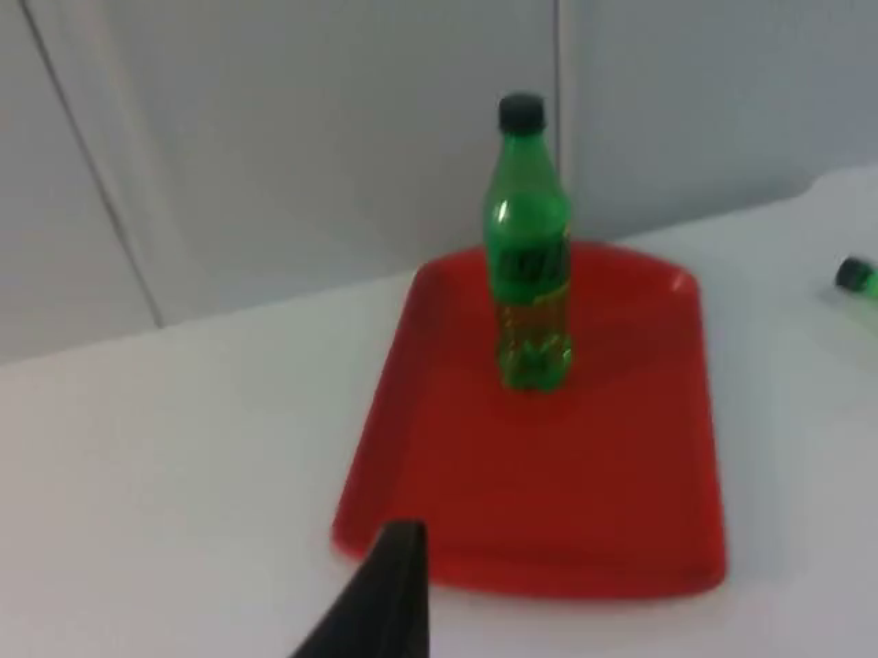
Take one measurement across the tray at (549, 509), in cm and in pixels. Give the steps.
Physical size ≈ 25.4 cm
Edge pixels: (366, 420), (711, 420)
Size in the image = 711 − 366 = 345 px
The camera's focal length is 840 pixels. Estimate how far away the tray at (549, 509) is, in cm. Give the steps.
Distance from the camera = focal length × physical size / size in the image = 840 × 25.4 / 345 = 61.8 cm
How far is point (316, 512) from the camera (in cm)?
59.3
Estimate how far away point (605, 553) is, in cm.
54.3
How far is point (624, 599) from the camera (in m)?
0.52
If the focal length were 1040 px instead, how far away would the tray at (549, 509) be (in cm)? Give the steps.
Distance from the camera = focal length × physical size / size in the image = 1040 × 25.4 / 345 = 76.6 cm
